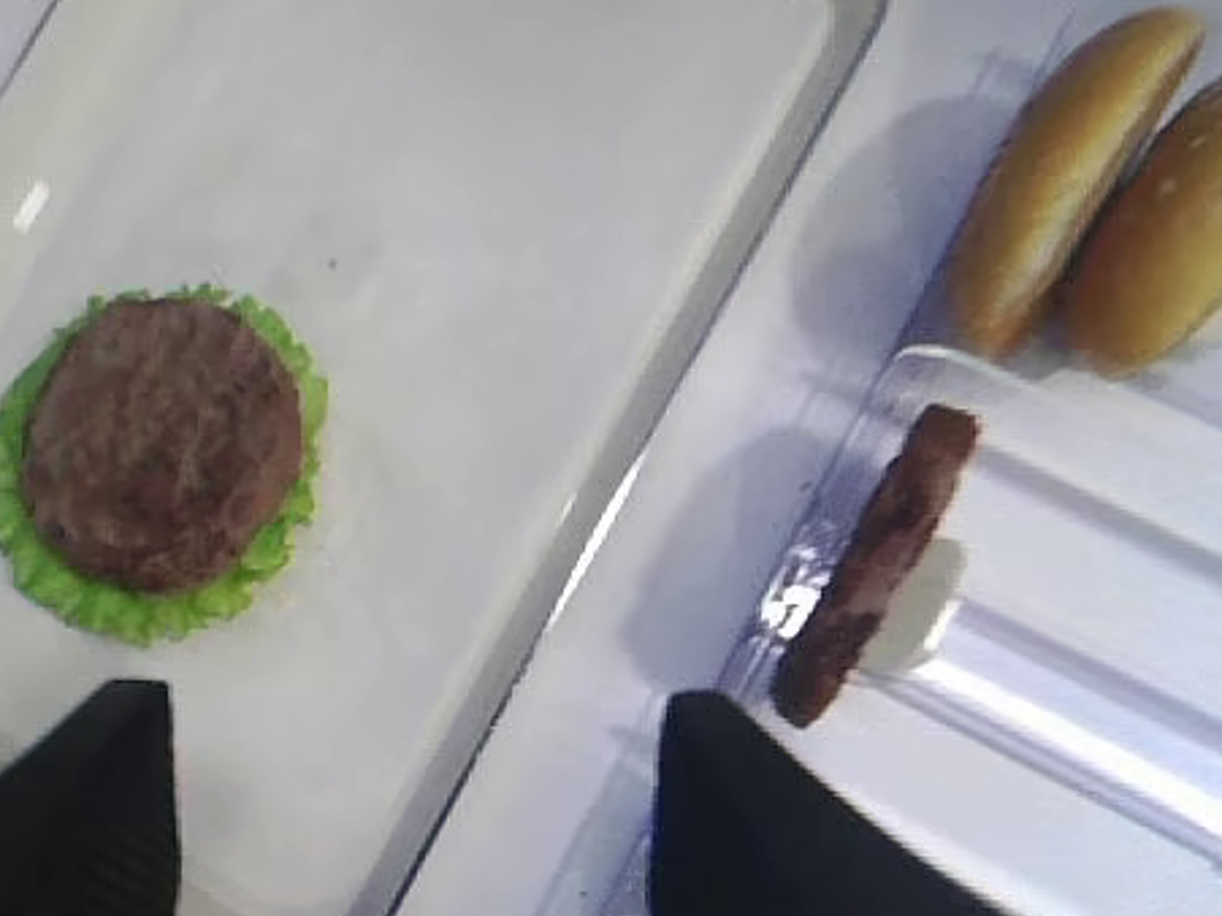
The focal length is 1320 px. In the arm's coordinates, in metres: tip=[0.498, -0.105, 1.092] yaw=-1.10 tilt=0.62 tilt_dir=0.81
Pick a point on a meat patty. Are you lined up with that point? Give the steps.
Meat patty: at (163, 453)
Going straight down, the gripper lands at: (644, 751)
Gap right in the image ≈ -0.138 m
Gap up in the image ≈ 0.087 m
Image right, in the arm's axes = (cos(yaw), sin(yaw)) = (cos(-1.10), sin(-1.10)) = (0.454, -0.891)
Image up, in the arm's axes = (-sin(yaw), cos(yaw)) = (0.891, 0.454)
Move = gap right * image right + gap up * image up = -0.138 * (0.454, -0.891) + 0.087 * (0.891, 0.454) = (0.015, 0.162) m
New position = tip + move = (0.498, -0.105) + (0.015, 0.162) = (0.513, 0.057) m
Distance to move = sqrt(0.015^2 + 0.162^2) = 0.163 m
Lined up (within 0.02 m)? 0.163 >= 0.02, so no
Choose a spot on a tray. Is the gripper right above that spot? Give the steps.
Tray: at (415, 150)
Going straight down, the gripper lands at: (644, 751)
Gap right in the image ≈ -0.070 m
Gap up in the image ≈ 0.197 m
Image right, in the arm's axes = (cos(yaw), sin(yaw)) = (cos(-1.10), sin(-1.10)) = (0.454, -0.891)
Image up, in the arm's axes = (-sin(yaw), cos(yaw)) = (0.891, 0.454)
Move = gap right * image right + gap up * image up = -0.070 * (0.454, -0.891) + 0.197 * (0.891, 0.454) = (0.144, 0.152) m
New position = tip + move = (0.498, -0.105) + (0.144, 0.152) = (0.642, 0.047) m
Distance to move = sqrt(0.144^2 + 0.152^2) = 0.209 m
Lined up (within 0.02 m)? 0.209 >= 0.02, so no
